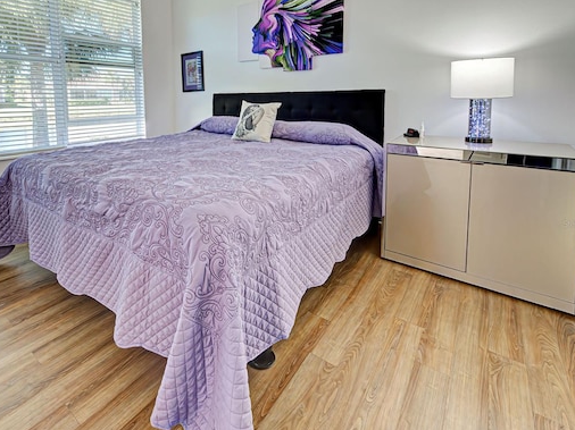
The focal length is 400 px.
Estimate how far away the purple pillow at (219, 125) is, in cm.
351.6
